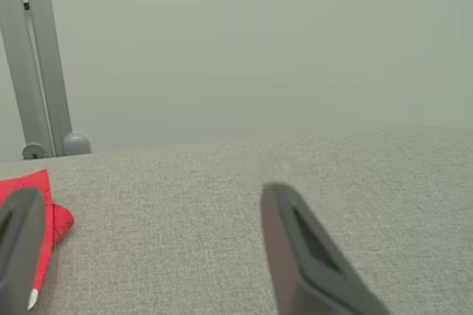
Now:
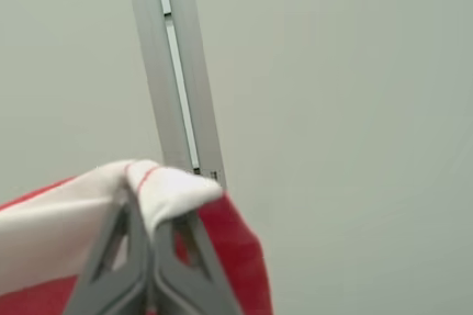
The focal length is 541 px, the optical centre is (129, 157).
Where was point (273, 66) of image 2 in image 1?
out of view
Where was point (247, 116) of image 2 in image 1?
out of view
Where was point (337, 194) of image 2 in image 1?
out of view
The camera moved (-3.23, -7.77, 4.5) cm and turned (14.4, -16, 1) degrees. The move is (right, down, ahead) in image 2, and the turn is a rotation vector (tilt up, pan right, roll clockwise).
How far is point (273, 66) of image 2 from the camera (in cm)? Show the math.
Match in image 1: out of view, so can't triangulate
Depth: about 62.8 cm
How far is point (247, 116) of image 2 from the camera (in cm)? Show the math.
Match in image 1: out of view, so can't triangulate
Depth: about 64.3 cm
